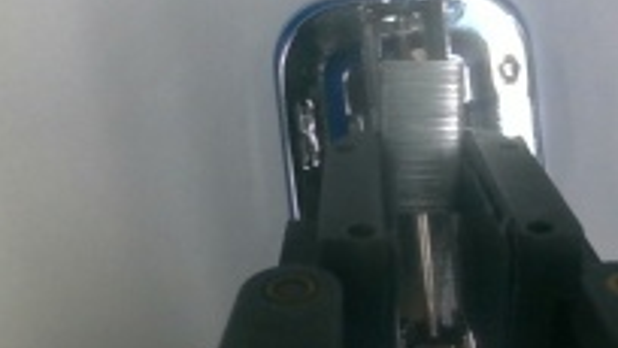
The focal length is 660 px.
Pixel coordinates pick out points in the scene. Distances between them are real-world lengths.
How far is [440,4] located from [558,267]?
0.077 meters

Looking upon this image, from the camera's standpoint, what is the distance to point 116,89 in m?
0.161

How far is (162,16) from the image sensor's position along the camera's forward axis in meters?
0.158

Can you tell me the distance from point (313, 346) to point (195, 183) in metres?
0.103

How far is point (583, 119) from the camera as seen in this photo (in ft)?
0.486

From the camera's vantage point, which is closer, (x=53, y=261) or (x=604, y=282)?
(x=604, y=282)

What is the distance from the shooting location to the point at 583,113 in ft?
0.486

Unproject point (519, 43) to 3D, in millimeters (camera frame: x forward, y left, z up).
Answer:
(134, -44, 27)

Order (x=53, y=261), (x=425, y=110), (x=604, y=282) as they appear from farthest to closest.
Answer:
(x=53, y=261) → (x=425, y=110) → (x=604, y=282)

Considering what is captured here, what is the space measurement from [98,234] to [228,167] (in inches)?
1.42

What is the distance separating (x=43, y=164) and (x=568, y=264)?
0.433ft

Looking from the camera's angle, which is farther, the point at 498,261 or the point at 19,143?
the point at 19,143

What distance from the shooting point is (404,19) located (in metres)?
0.132

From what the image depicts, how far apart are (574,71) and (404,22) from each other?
46mm

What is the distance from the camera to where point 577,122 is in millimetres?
148

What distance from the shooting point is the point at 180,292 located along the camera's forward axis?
6.44 inches

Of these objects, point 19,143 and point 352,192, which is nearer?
point 352,192

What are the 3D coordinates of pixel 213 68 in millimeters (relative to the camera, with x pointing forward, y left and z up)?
(158, 22, 25)

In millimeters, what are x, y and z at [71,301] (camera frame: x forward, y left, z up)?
(167, 57, -31)

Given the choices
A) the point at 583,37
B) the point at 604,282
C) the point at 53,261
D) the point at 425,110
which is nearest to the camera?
the point at 604,282

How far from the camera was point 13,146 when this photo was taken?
0.166 m

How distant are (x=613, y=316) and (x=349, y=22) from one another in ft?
0.291

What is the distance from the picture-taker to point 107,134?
16.2cm
